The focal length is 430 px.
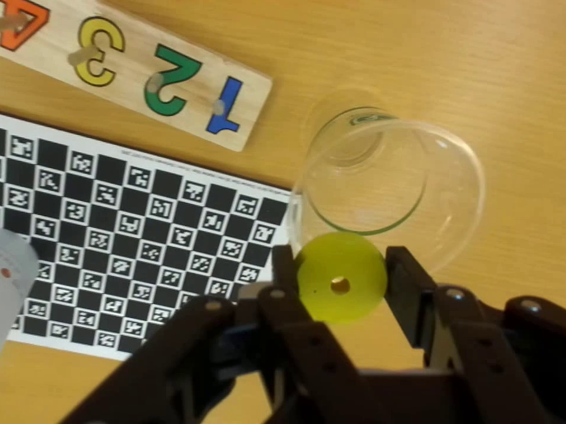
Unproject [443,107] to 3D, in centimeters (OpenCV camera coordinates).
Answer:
(10.8, -7.1, 29.7)

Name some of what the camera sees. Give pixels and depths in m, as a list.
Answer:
- yellow token [319,279]: 0.164 m
- colourless cup [480,182]: 0.326 m

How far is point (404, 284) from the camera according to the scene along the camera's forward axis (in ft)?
0.49

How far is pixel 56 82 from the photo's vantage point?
275mm

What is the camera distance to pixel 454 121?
0.30m

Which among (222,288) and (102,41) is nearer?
(102,41)

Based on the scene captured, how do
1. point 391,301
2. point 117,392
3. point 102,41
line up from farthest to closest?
point 102,41 > point 391,301 > point 117,392

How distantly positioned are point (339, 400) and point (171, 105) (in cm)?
23.7

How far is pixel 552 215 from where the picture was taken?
0.35m

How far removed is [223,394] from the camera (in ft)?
0.39

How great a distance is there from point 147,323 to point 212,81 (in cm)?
21.4

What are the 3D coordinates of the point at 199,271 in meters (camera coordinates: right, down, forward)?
(-0.067, 0.048, 0.344)

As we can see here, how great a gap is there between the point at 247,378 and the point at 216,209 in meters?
0.20

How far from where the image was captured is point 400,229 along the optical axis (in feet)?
1.14

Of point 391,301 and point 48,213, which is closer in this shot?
point 391,301

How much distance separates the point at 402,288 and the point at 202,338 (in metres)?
0.08

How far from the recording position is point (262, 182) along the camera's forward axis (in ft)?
1.04

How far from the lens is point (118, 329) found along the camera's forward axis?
14.37 inches
